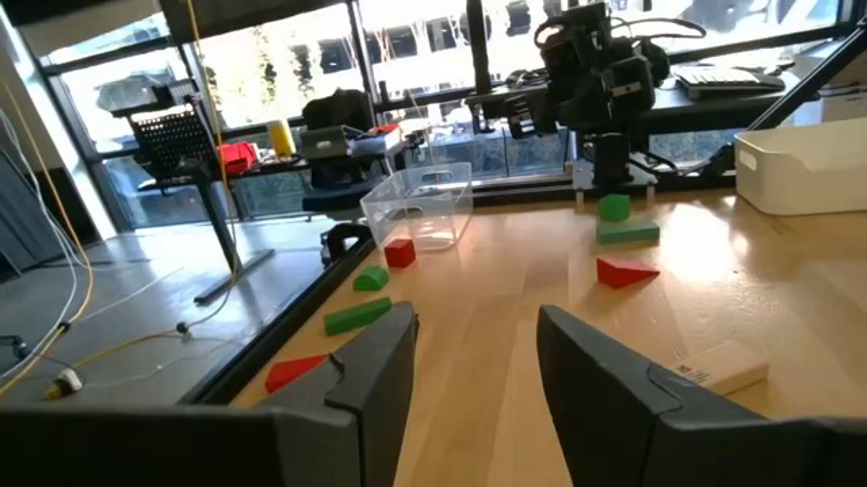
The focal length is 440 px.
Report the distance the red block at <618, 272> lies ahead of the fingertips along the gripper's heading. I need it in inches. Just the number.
13.0
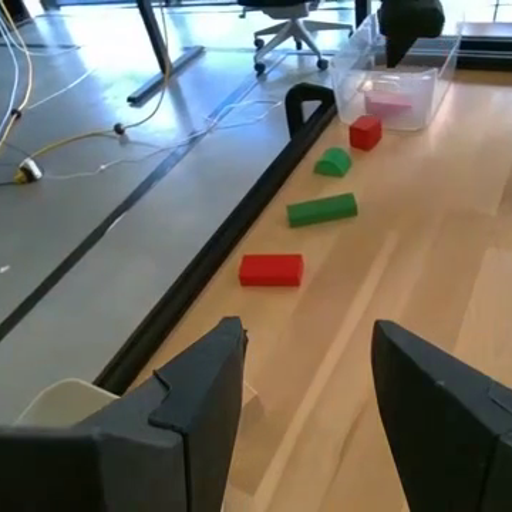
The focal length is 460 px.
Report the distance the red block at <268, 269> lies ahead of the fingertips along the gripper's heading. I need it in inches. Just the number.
13.0
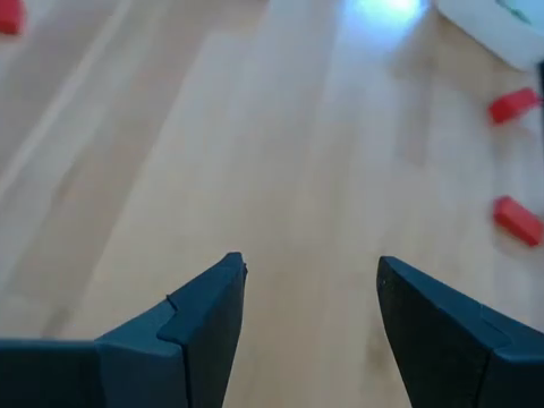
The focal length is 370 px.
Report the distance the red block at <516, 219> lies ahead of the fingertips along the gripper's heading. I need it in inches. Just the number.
11.7
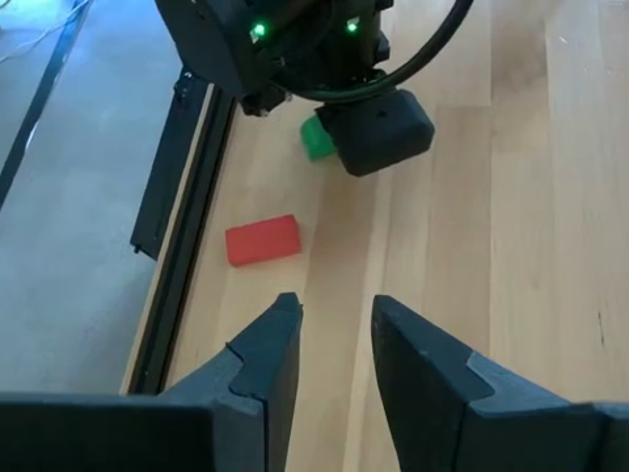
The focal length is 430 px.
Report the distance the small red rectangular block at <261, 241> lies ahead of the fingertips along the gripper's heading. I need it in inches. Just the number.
9.3
